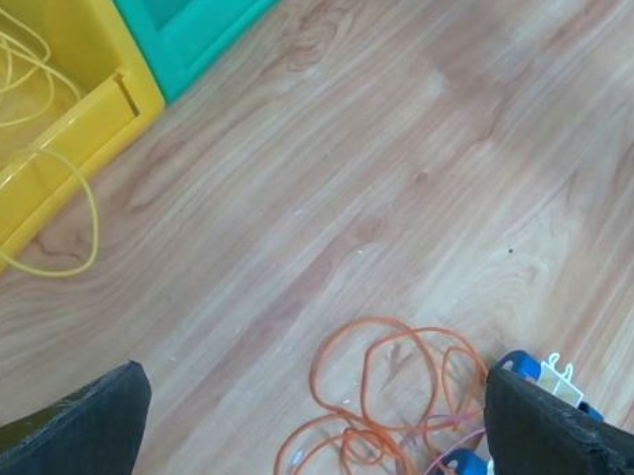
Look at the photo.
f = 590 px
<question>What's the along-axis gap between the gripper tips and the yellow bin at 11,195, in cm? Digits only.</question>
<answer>10.3</answer>
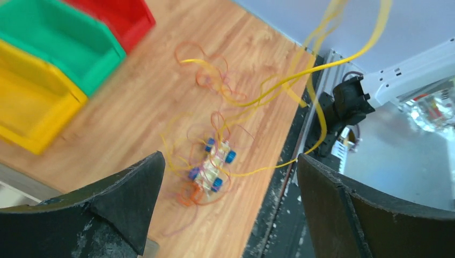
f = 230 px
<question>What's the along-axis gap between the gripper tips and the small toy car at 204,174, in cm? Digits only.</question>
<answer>12.6</answer>
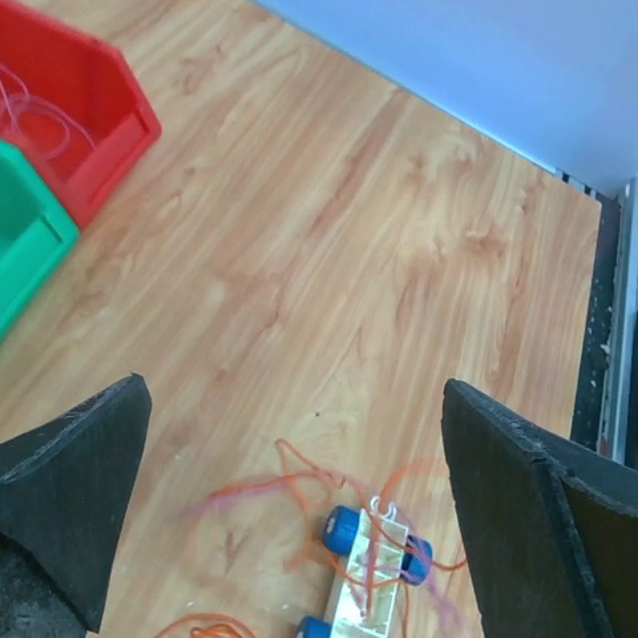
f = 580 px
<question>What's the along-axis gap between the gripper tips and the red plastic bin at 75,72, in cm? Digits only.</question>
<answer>31.8</answer>
